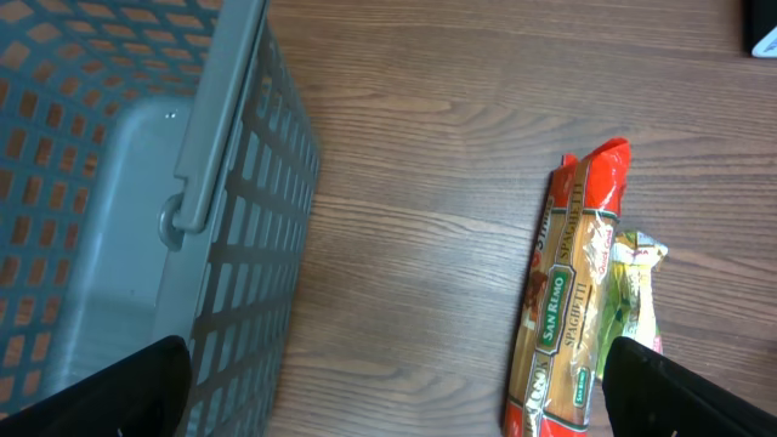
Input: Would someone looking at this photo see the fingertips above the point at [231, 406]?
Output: yes
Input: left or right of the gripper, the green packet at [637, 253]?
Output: right
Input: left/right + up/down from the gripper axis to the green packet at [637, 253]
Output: 21.7 cm to the right, 10.6 cm down
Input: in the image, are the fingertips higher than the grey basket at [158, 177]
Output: no
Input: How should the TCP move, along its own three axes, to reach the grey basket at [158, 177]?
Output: 26.2 cm to the left, 7.9 cm down, 34.5 cm forward
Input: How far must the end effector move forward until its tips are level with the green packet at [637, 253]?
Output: ~22.6 cm
